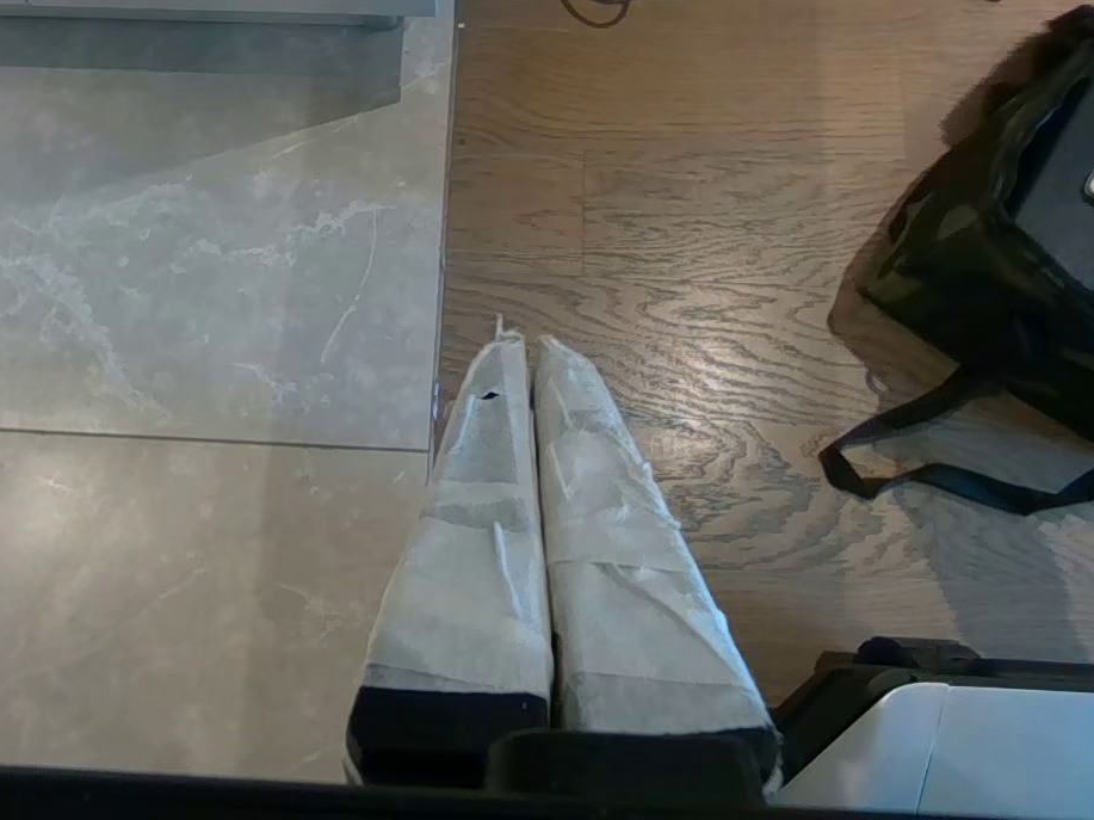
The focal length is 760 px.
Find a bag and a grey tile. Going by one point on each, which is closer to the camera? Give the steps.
Bag: at (1039, 284), depth: about 54.8 cm
Grey tile: at (63, 600), depth: about 61.3 cm
Compare the depths: 54.8 < 61.3
Closer: bag
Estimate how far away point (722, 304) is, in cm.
67.0
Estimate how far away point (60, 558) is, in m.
0.621
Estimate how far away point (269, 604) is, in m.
0.610
